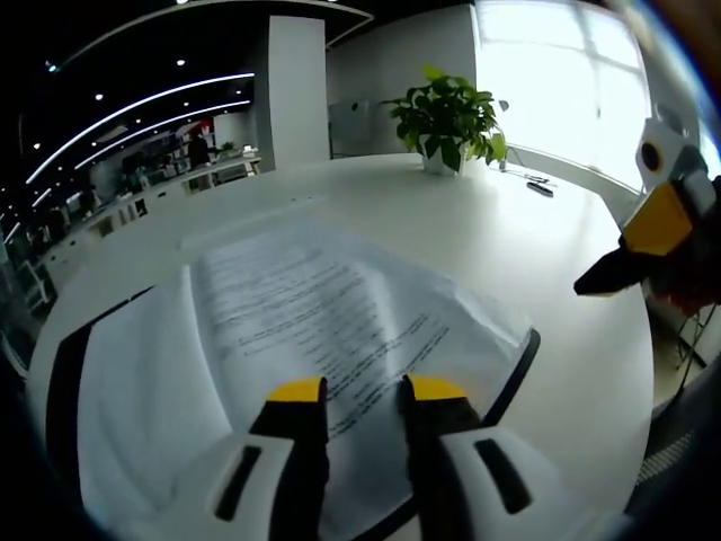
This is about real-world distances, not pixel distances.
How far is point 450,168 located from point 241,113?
6.91 m

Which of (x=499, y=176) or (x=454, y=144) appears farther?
(x=499, y=176)

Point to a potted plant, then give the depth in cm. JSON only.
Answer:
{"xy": [445, 113], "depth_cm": 53.0}

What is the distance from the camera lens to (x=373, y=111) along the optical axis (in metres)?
2.61

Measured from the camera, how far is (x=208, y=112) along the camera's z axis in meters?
4.21

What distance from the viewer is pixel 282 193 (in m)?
0.52

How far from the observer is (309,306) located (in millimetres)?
174

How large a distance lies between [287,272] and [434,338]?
14.3cm

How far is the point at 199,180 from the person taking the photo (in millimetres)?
3172

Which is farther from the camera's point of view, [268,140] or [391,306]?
[268,140]

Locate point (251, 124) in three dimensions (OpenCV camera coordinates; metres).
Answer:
(-3.210, -4.194, 5.328)

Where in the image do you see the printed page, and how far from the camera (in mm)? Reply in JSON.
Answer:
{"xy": [328, 293], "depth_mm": 187}

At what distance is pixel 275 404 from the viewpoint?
0.08 meters

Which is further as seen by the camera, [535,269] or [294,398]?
[535,269]

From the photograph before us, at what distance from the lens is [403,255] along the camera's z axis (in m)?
0.25

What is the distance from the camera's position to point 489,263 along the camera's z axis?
23.4cm

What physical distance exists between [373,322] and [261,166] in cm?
311.2

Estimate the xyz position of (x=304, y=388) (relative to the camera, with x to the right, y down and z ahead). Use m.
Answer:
(-0.026, 0.052, 0.094)

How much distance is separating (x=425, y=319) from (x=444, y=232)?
179 millimetres
